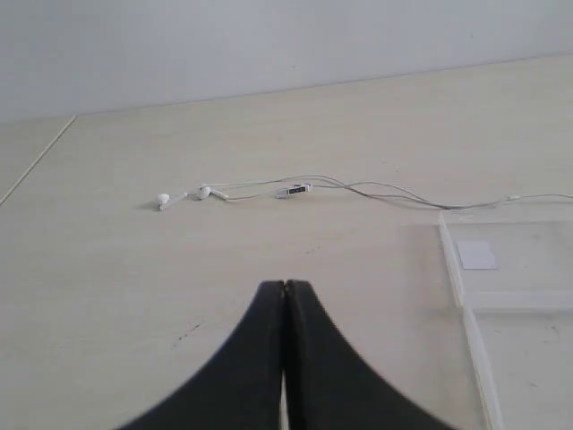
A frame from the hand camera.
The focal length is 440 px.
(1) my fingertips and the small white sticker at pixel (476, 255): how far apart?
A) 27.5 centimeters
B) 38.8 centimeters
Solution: A
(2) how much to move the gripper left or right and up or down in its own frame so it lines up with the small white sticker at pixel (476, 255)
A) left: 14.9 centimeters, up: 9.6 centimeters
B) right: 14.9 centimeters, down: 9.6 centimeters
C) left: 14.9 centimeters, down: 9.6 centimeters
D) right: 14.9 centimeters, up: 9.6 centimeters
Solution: B
